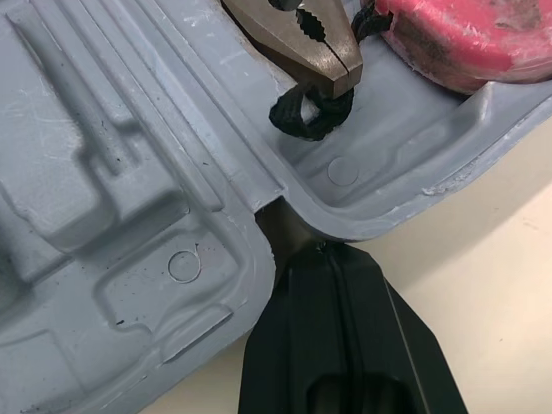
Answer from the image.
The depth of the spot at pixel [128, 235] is 3.8 inches.
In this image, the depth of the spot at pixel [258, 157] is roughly 3.7 inches.
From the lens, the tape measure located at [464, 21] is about 3.9 inches away.
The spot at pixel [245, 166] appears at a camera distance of 3.7 inches.
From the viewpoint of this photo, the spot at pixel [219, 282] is 3.6 inches away.
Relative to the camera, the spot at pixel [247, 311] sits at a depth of 3.1 inches.
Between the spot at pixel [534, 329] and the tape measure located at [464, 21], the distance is 3.2 inches.
